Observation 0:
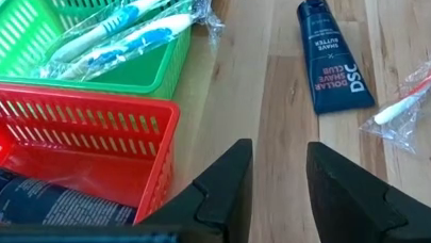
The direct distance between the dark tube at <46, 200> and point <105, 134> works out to 5.0 centimeters.
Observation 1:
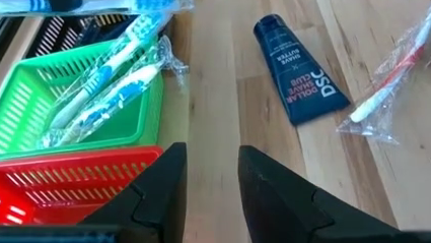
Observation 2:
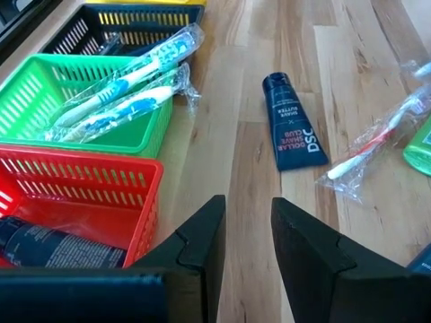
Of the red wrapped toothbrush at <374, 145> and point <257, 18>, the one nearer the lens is the red wrapped toothbrush at <374, 145>.
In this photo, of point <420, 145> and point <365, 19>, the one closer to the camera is point <420, 145>.
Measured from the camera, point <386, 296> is 4.3 centimeters away.
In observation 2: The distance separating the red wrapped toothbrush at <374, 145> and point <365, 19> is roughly 24.7 centimeters.
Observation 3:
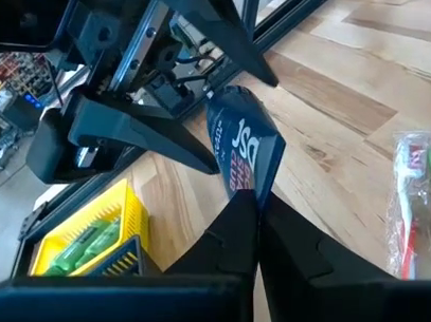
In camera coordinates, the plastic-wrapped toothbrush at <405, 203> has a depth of 24.3 centimeters.
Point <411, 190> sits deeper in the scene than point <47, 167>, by 5.2 centimeters.
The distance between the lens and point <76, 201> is 61.8 centimeters.
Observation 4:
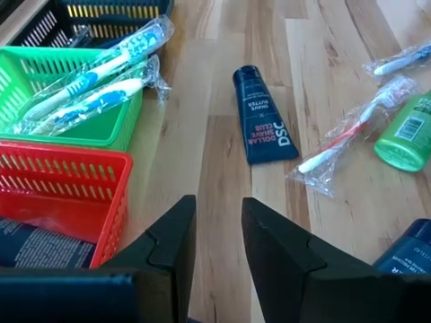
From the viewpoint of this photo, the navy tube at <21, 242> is 18.6 centimeters away.
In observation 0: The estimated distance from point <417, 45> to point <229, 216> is 28.5 centimeters.
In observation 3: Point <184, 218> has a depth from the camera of 41.2 centimeters.
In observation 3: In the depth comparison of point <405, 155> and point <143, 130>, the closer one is point <143, 130>.
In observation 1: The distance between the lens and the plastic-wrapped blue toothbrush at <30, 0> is 18.3 centimeters.
